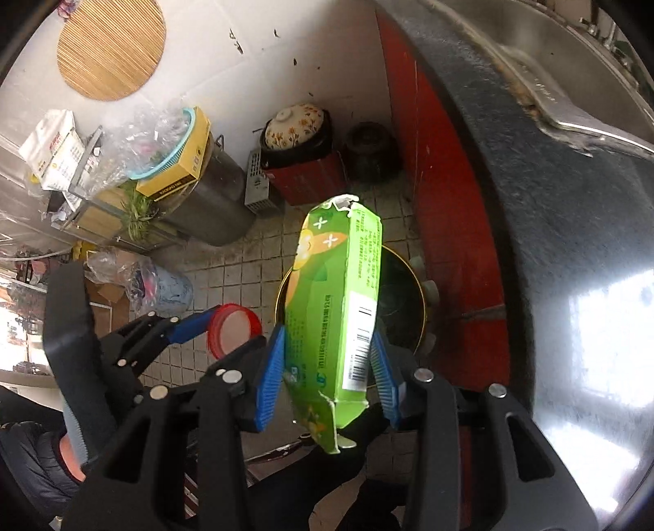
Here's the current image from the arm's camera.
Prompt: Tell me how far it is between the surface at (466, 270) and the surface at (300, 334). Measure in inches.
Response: ~11.2 inches

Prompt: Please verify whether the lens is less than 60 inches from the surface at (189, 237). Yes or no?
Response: Yes

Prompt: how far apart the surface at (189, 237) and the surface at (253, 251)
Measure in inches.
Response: Roughly 18.2 inches.

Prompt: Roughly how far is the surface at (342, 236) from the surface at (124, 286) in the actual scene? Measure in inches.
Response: Looks like 51.7 inches.

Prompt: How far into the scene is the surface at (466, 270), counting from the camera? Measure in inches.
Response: I'd estimate 12.2 inches.

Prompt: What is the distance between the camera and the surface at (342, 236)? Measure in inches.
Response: 4.7 inches or so.

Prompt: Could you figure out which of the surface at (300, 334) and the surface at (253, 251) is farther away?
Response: The surface at (253, 251) is further away.

